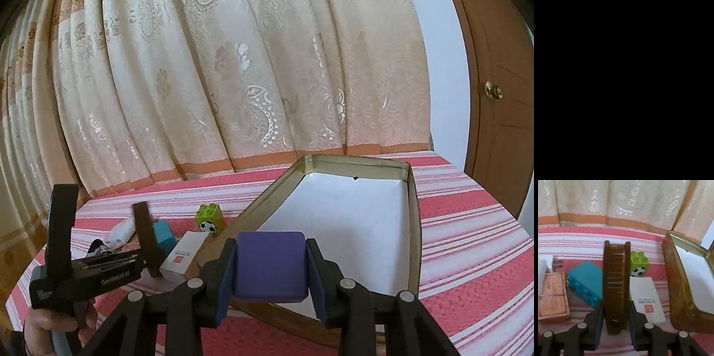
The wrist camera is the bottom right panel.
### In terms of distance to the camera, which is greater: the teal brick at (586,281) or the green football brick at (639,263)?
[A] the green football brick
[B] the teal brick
[A]

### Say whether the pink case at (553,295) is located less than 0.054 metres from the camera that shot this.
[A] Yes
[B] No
[B]

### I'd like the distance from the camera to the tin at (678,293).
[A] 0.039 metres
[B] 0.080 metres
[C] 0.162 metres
[C]

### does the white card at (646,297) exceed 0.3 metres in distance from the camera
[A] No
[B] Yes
[A]

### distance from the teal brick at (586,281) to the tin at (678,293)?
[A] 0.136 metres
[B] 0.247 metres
[A]

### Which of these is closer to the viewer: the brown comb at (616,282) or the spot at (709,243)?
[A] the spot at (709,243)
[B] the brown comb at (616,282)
[B]

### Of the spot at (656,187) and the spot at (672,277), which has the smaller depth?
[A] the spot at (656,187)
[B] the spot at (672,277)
[B]

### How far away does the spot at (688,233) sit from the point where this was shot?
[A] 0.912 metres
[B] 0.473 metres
[B]

